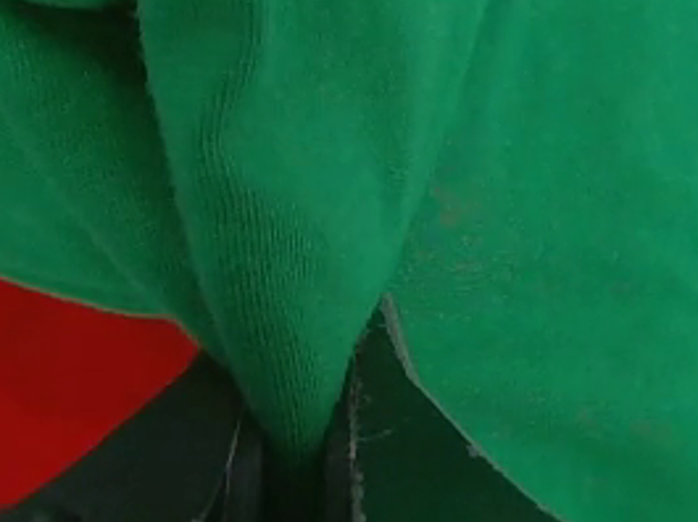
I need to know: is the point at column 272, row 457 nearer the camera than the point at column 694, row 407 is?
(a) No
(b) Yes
(b)
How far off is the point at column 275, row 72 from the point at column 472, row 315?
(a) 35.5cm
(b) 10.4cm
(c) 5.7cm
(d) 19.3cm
(b)
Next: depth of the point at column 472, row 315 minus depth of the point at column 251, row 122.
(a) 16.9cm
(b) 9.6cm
(b)
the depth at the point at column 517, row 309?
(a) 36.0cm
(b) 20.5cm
(b)
